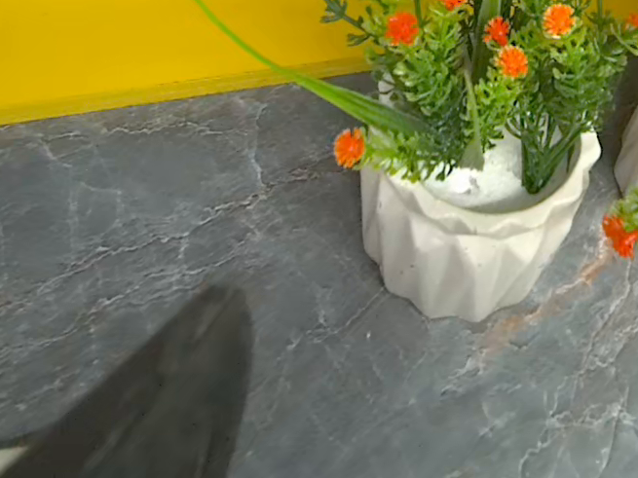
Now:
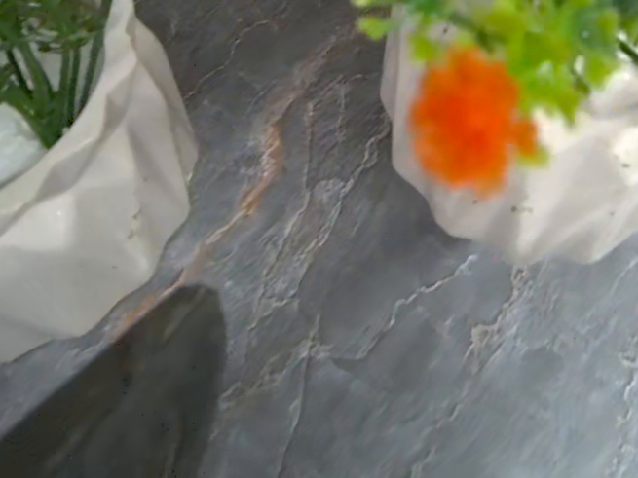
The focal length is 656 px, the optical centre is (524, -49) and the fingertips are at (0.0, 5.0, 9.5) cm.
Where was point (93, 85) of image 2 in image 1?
[573, 159]
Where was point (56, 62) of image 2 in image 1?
[556, 133]
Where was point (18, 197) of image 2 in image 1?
[535, 218]
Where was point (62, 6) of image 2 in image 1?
[590, 104]
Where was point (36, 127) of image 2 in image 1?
[523, 170]
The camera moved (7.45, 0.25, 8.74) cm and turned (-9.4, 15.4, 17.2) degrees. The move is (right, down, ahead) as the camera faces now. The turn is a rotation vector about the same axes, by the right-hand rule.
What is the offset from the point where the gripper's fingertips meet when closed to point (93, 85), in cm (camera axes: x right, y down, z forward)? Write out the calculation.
Match in image 1: (573, 159)
Lens distortion: small
Corrected for the turn = (573, 159) rotated by (9.4, -15.4, -17.2) degrees = (441, 50)
Disparity in x = 441 − 93 = 348 px
Pixels from centre = 441 − 524 = -83 px
Depth = (focal length × move right − pixels from centre × move ahead) ÷ disparity = (656 × 7.45 − (-83) × 8.74) ÷ 348 = (4887.2 − (-725.42)) ÷ 348 = 5612.62 ÷ 348 = 16.1 cm
Right of the camera ≈ -10.6 cm
Down from the camera ≈ 3.1 cm
From the fingertips = (right, down, depth) − fingertips = (-10.6, 3.1, 16.1) − (0.0, 5.0, 9.5) = (-10.6, -1.9, 6.6) cm
Would the fingertips close on that exact spot? no
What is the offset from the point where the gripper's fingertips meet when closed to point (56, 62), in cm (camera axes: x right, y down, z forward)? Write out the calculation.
Match in image 1: (556, 133)
Lens distortion: small
Corrected for the turn = (556, 133) rotated by (9.4, -15.4, -17.2) degrees = (418, 33)
Disparity in x = 418 − 56 = 362 px
Pixels from centre = 418 − 524 = -106 px
Depth = (focal length × move right − pixels from centre × move ahead) ÷ disparity = (656 × 7.45 − (-106) × 8.74) ÷ 362 = (4887.2 − (-926.44)) ÷ 362 = 5813.64 ÷ 362 = 16.1 cm
Right of the camera = (x − centre x) × depth ÷ focal length = (56 − 524) × 16.1 ÷ 656 = -11.5 cm
Down from the camera = (y − centre y) × depth ÷ focal length = (62 − (-49)) × 16.1 ÷ 656 = 2.7 cm
From the fingertips = (right, down, depth) − fingertips = (-11.5, 2.7, 16.1) − (0.0, 5.0, 9.5) = (-11.5, -2.3, 6.6) cm
Would the fingertips close on that exact spot? no
